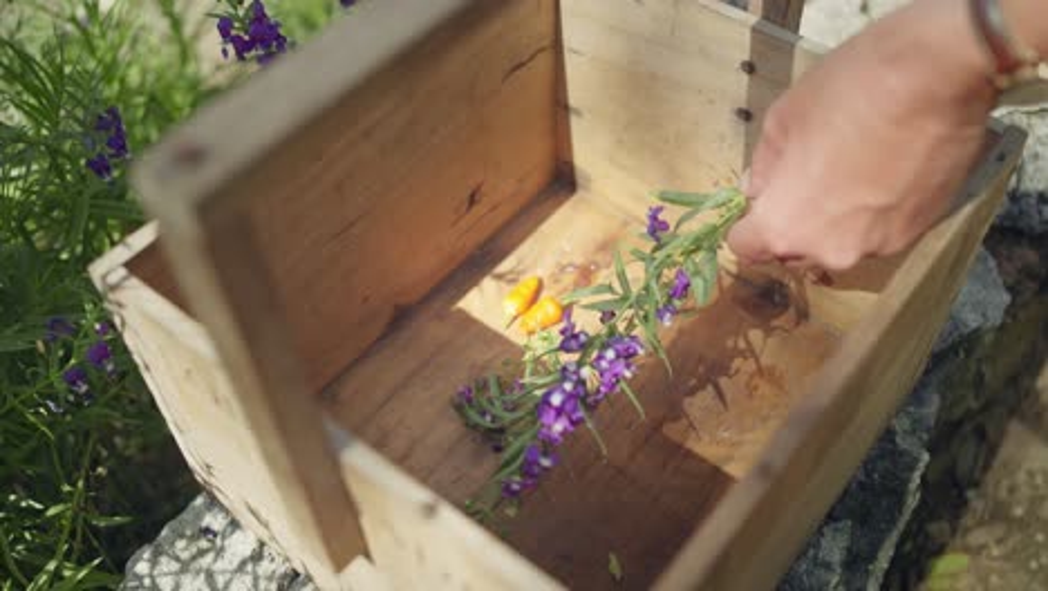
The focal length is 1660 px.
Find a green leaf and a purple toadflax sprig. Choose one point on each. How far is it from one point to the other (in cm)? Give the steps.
Green leaf: at (655, 336), depth ≈ 74.5 cm
Purple toadflax sprig: at (599, 354), depth ≈ 73.5 cm
Gap across the image ≈ 2.7 cm
Depth gap = 74.5 − 73.5 = 1.0 cm
Distance = √(gap across the image² + depth gap²) = √(2.7² + 1.0²) = 2.9 cm
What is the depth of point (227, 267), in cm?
49.1
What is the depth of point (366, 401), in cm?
79.9
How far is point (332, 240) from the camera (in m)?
0.755
